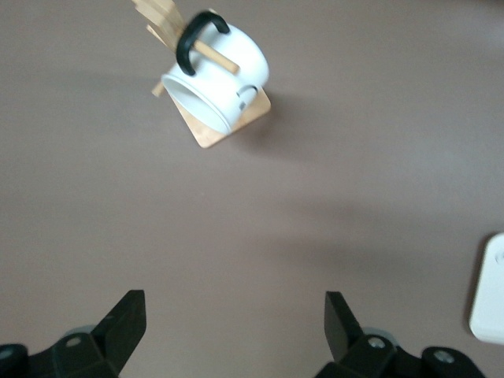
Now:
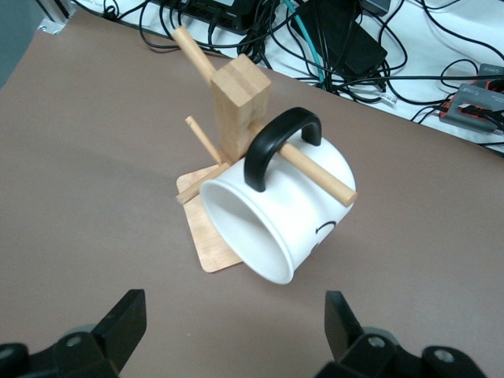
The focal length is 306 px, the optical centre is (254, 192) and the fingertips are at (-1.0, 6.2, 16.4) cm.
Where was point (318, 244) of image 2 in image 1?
[245, 104]
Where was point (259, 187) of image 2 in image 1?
[190, 73]
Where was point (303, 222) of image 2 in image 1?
[226, 90]
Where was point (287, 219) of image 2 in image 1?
[214, 91]
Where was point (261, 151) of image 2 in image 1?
[182, 49]
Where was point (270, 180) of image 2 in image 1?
[198, 66]
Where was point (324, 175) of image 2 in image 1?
[219, 57]
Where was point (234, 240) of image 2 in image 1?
[203, 116]
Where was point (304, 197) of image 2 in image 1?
[223, 73]
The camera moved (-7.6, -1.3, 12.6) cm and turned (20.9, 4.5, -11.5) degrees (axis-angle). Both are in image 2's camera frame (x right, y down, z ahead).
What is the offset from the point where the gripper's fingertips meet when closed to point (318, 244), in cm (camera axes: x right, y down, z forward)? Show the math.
In image 1: (245, 104)
Lens distortion: small
Corrected for the turn = (245, 104) rotated by (-20.9, -4.5, 11.5) degrees = (228, 215)
Shift in x = 228 − 318 = -90 px
Pixels from centre = 228 − 254 = -26 px
Depth = (focal length × move right − pixels from centre × move ahead) ÷ shift = (306 × (-7.6) − (-26) × 12.6) ÷ (-90) = (-2325.6 − (-327.6)) ÷ (-90) = -1998 ÷ (-90) = 22.2 cm
Right of the camera = (x − centre x) × depth ÷ focal length = (318 − 254) × 22.2 ÷ 306 = 4.6 cm
Down from the camera = (y − centre y) × depth ÷ focal length = (244 − 192) × 22.2 ÷ 306 = 3.8 cm
Offset = (right, down, depth) − fingertips = (4.6, 3.8, 22.2) − (-1.0, 6.2, 16.4) = (5.6, -2.4, 5.8) cm
Between the fingers? no
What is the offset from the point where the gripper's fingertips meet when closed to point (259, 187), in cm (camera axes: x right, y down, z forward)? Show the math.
In image 1: (190, 73)
Lens distortion: small
Corrected for the turn = (190, 73) rotated by (-20.9, -4.5, 11.5) degrees = (183, 177)
Shift in x = 183 − 259 = -76 px
Pixels from centre = 183 − 254 = -71 px
Depth = (focal length × move right − pixels from centre × move ahead) ÷ shift = (306 × (-7.6) − (-71) × 12.6) ÷ (-76) = (-2325.6 − (-894.6)) ÷ (-76) = -1431 ÷ (-76) = 18.8 cm
Right of the camera = (x − centre x) × depth ÷ focal length = (259 − 254) × 18.8 ÷ 306 = 0.3 cm
Down from the camera = (y − centre y) × depth ÷ focal length = (187 − 192) × 18.8 ÷ 306 = -0.3 cm
Offset = (right, down, depth) − fingertips = (0.3, -0.3, 18.8) − (-1.0, 6.2, 16.4) = (1.3, -6.5, 2.4) cm
Between the fingers? no
